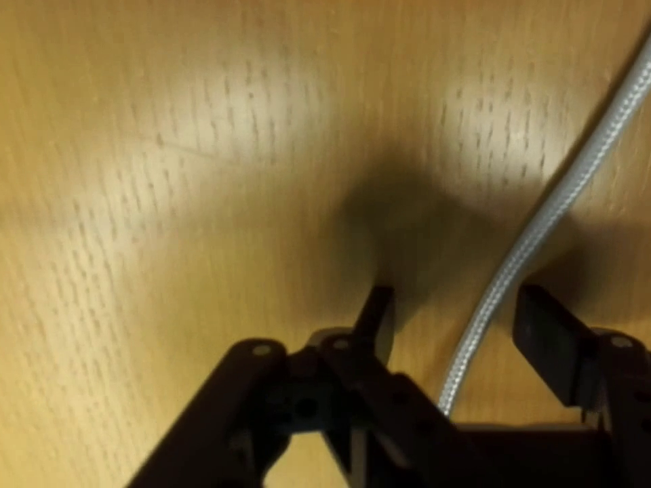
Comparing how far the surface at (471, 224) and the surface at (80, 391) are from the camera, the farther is the surface at (80, 391).
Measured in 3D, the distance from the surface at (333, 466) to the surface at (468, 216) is 114 mm.
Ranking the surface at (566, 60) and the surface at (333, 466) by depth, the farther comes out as the surface at (333, 466).
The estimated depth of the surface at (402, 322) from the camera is 168 mm.
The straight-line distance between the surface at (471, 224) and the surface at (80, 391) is 150 mm.
